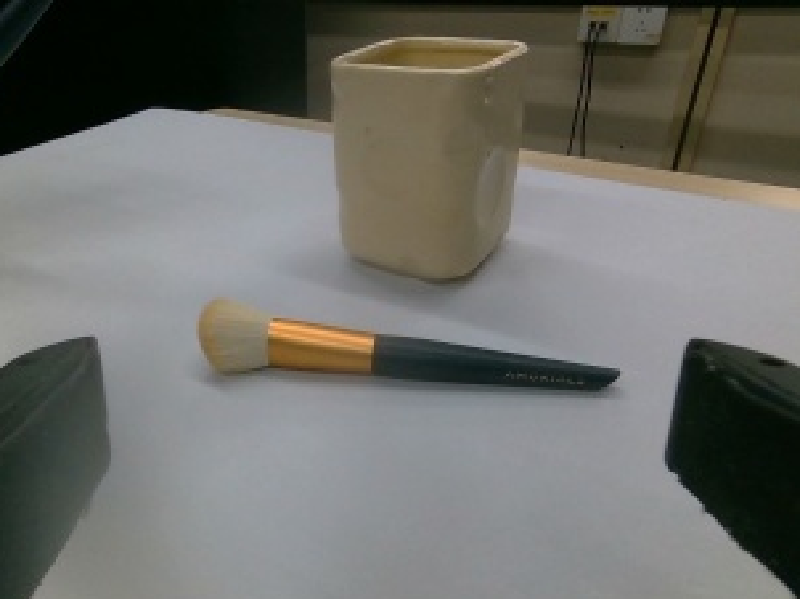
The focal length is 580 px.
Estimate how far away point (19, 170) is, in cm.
51.4
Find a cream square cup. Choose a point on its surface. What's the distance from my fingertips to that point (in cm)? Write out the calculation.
Where the fingertips would meet: pixel (378, 349), depth ≈ 11.2 cm
Cream square cup: pixel (430, 99), depth ≈ 25.3 cm
Ahead = object depth - fingertip depth = 25.3 - 11.2 = 14.1 cm
Right of the fingertips ≈ 3.4 cm
Down from the fingertips ≈ -10.2 cm
Distance = √(ahead² + right² + down²) = √(14.1² + 3.4² + (-10.2)²) = 17.7 cm
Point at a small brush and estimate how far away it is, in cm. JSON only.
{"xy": [250, 340], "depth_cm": 24.6}
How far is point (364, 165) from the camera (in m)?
0.290
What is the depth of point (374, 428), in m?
0.224
